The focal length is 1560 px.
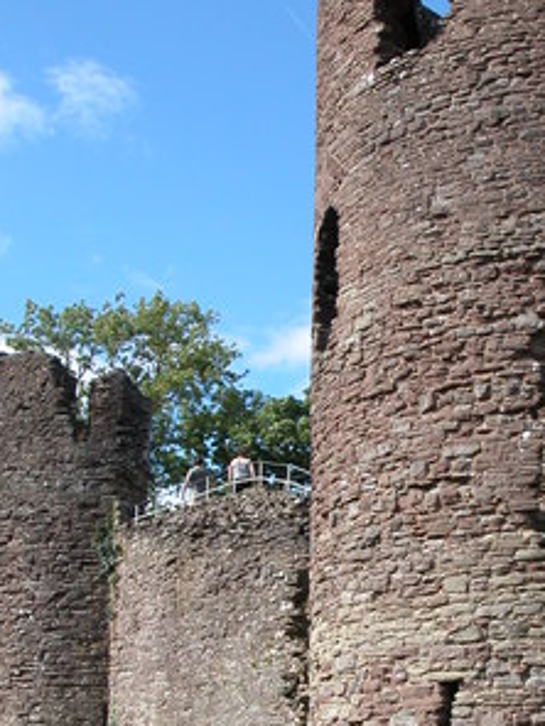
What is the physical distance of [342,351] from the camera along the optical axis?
41.4 ft

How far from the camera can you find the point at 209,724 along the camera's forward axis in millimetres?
18436

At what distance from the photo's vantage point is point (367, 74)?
43.0 feet

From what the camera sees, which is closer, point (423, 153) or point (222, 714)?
point (423, 153)

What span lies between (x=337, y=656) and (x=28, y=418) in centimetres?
1118

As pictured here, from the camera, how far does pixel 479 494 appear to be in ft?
36.6

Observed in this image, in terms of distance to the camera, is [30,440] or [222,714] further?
[30,440]

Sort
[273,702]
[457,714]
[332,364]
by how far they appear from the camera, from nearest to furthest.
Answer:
[457,714] < [332,364] < [273,702]

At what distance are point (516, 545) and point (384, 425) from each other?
60.9 inches

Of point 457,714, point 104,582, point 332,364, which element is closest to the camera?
point 457,714

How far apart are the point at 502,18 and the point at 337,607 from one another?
4.72 metres

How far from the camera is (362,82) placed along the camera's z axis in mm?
13133

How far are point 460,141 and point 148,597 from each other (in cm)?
993

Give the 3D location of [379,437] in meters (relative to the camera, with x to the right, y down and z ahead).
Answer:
(0.81, 0.57, 11.90)

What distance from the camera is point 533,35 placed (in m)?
12.1

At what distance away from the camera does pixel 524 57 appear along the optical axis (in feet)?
39.5

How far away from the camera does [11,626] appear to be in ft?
70.0

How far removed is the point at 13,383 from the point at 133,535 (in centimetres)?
308

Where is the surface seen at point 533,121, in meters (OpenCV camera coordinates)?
(1.97, -1.82, 11.84)

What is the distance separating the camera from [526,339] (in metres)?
11.3

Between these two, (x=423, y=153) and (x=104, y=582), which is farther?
(x=104, y=582)

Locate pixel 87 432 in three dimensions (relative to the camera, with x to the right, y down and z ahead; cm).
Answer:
(-260, 100, 2222)

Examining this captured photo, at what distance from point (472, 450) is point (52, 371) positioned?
471 inches
